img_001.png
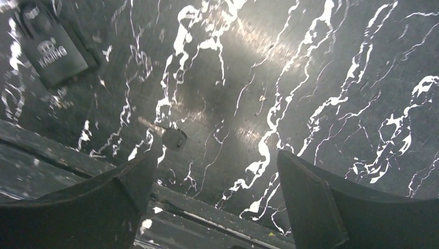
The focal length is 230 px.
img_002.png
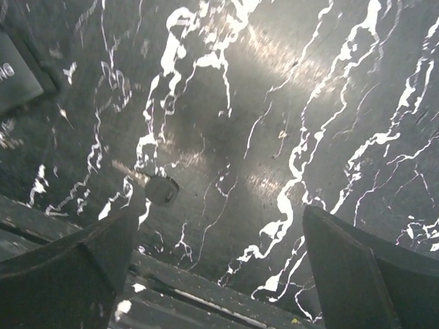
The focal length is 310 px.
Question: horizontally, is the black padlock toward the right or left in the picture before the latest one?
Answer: left

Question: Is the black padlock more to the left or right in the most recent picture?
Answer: left

